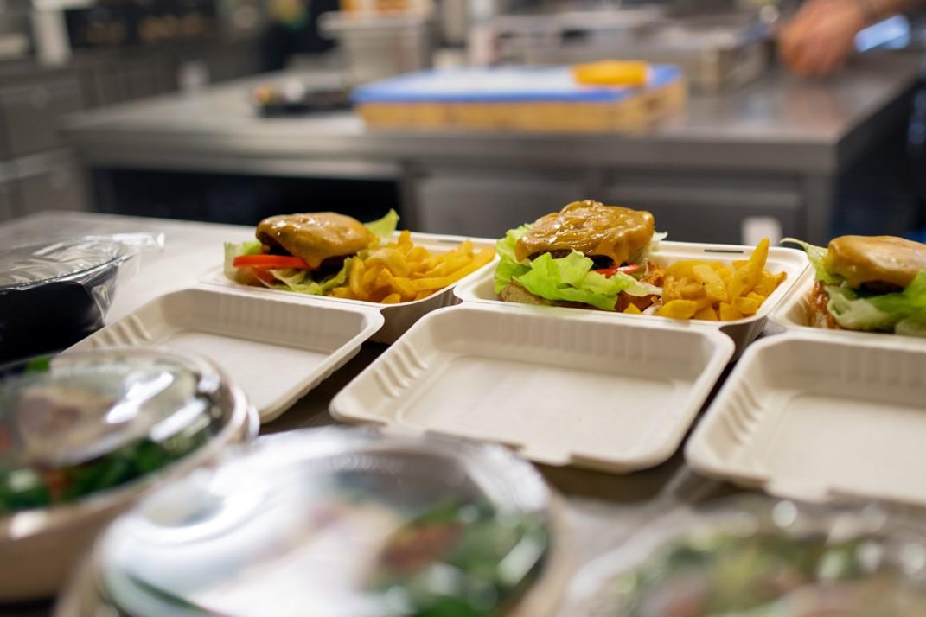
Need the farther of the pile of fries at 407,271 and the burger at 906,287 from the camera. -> pile of fries
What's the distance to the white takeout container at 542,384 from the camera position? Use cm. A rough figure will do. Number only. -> 100
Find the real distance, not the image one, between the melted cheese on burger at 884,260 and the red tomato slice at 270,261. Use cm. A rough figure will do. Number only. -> 49
